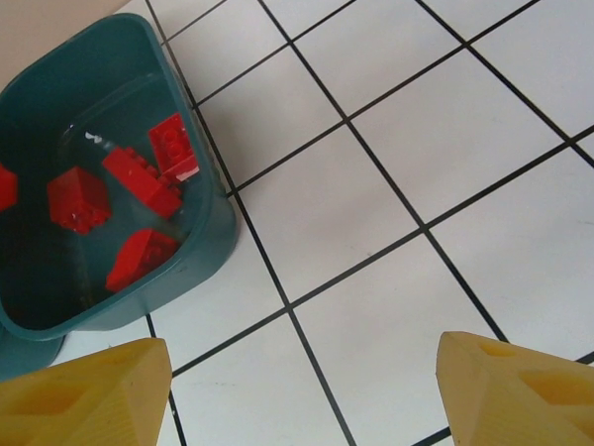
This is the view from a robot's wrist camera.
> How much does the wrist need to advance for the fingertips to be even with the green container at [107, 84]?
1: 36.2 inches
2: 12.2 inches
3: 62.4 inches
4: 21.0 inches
2
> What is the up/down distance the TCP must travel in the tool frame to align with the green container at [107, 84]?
0.7 inches up.
